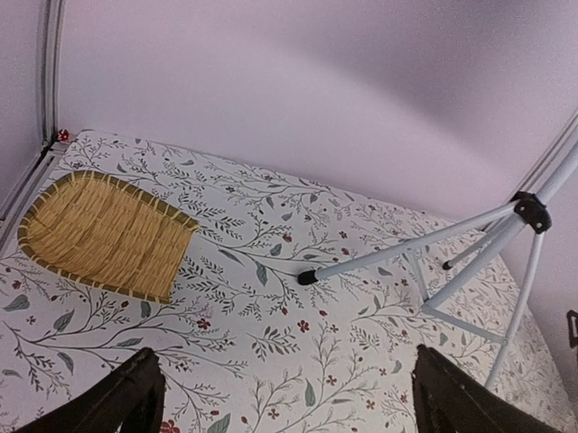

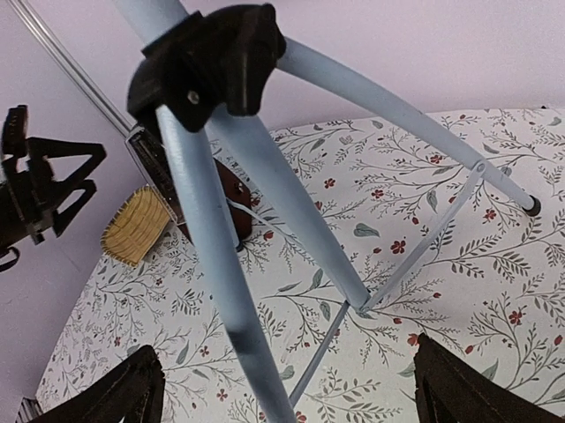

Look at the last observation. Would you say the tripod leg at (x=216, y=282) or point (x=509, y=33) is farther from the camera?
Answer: point (x=509, y=33)
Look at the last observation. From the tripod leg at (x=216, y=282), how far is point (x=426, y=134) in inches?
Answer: 4.8
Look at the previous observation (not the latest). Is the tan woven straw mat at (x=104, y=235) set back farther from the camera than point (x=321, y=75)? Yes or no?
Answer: no
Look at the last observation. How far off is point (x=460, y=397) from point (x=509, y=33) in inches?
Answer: 16.4
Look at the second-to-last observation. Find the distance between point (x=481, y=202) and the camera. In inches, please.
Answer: 30.8
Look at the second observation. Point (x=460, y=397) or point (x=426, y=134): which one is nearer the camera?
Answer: point (x=460, y=397)
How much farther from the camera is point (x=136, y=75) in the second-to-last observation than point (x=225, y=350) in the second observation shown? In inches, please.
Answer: 4.5
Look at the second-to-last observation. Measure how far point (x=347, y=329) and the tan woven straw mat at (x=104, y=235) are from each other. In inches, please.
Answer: 13.6
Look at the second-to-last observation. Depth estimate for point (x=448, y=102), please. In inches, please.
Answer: 21.5
